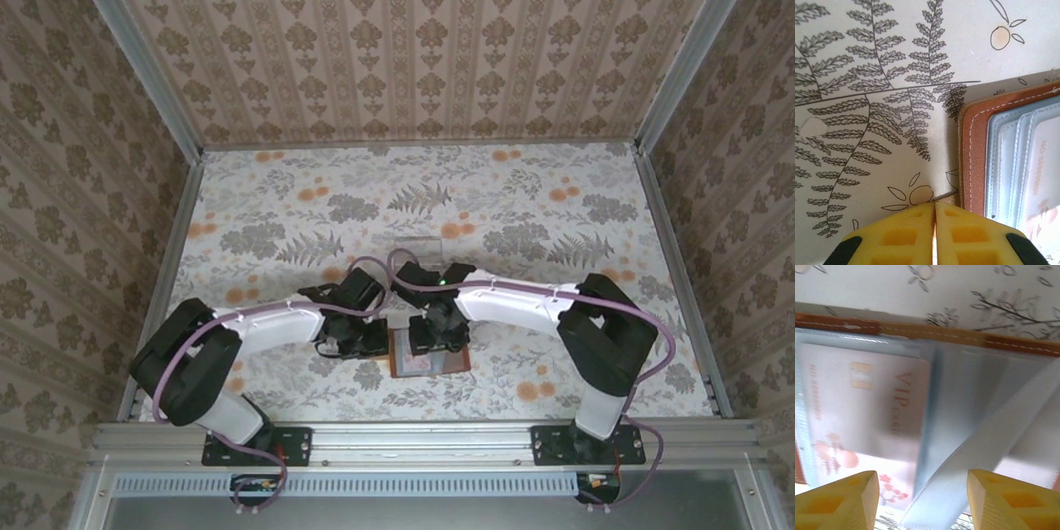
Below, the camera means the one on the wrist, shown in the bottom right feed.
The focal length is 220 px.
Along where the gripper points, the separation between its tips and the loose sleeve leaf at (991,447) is 12mm.
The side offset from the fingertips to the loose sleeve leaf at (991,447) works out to 32mm to the right.
